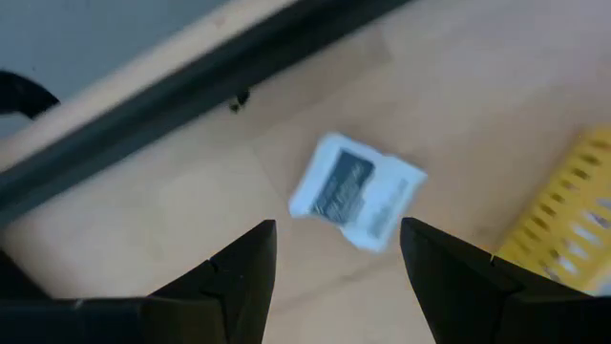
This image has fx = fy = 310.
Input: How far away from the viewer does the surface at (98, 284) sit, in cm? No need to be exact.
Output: 17 cm
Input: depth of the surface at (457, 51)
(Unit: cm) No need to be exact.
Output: 13 cm
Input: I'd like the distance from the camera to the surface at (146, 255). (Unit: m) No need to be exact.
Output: 0.17 m
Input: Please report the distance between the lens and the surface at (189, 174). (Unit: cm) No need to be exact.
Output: 15 cm
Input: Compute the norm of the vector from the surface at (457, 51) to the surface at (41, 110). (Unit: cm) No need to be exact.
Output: 18 cm
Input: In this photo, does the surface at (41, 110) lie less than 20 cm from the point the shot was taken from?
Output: yep
